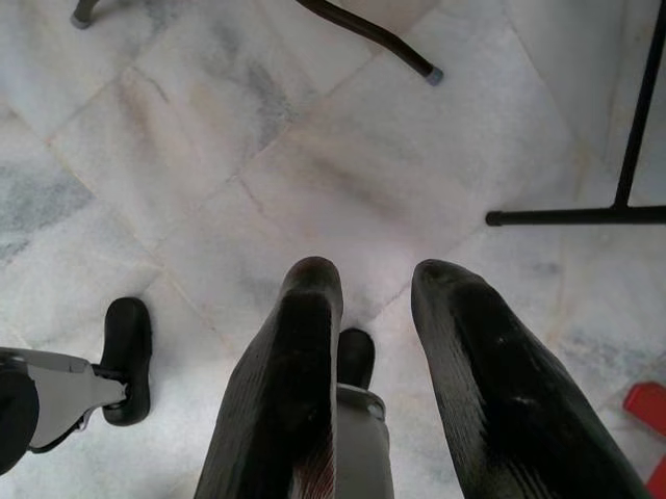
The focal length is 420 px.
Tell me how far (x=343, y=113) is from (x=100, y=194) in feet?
1.41

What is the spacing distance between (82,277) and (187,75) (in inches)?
15.08

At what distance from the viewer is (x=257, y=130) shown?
0.70m

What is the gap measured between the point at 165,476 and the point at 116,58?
2.306 feet

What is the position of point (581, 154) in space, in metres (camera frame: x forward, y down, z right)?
(0.670, -0.144, 0.396)

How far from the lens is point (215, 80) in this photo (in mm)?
713

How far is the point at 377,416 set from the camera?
0.36 m

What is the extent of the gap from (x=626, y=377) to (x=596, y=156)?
1.143ft

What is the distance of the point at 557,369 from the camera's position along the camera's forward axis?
6.4cm

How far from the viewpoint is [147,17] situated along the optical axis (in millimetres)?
734

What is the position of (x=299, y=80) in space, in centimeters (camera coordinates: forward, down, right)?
(70.3, -27.4, -5.7)

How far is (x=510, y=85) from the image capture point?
2.246 feet

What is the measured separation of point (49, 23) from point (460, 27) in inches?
28.23

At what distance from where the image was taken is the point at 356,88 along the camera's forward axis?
27.39 inches

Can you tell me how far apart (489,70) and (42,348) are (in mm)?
867

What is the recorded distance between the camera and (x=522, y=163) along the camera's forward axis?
672 mm

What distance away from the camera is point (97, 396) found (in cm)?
52.2

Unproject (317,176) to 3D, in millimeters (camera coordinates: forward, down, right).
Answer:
(687, -111, -25)
